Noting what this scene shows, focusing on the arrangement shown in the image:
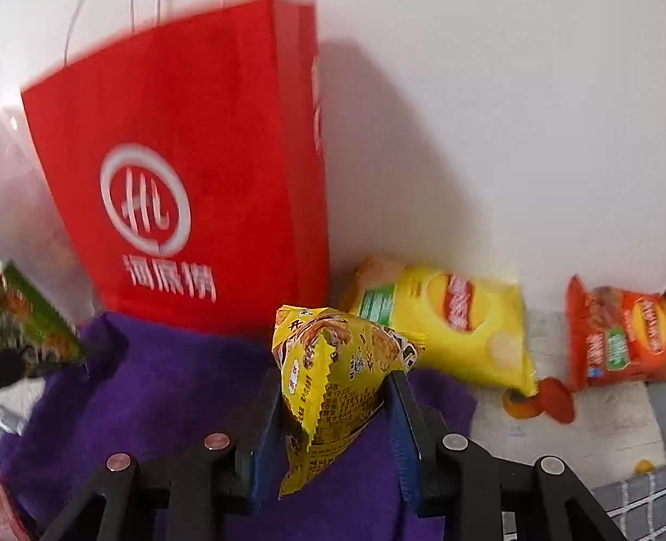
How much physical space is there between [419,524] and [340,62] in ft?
1.062

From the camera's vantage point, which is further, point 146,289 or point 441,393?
point 146,289

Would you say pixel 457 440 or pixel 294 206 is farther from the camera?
pixel 294 206

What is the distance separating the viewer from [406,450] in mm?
75

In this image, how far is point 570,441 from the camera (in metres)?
0.204

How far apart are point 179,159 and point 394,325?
0.195 m

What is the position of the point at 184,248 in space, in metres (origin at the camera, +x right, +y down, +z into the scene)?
(-0.102, -0.016, 0.214)

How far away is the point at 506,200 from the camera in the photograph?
26.9cm

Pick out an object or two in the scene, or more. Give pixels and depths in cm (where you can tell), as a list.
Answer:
- grey checked tablecloth (653, 510)
- yellow chip bag (454, 327): 25.8 cm
- white wall (491, 90): 21.3 cm
- yellow snack packet (335, 376): 8.8 cm
- orange chip bag (621, 338): 23.7 cm
- purple cloth (179, 402): 23.9 cm

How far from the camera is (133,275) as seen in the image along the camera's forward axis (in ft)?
0.808

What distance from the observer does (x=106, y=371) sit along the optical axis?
0.252 m

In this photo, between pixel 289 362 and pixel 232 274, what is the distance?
0.136 m

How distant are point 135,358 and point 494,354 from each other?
32.5 centimetres

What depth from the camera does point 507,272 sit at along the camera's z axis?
1.027ft

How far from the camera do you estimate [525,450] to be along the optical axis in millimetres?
204

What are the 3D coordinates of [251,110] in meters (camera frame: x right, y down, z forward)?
(-0.039, -0.078, 0.144)

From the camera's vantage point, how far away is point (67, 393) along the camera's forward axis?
21.2 cm

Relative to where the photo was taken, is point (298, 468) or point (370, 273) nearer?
point (298, 468)
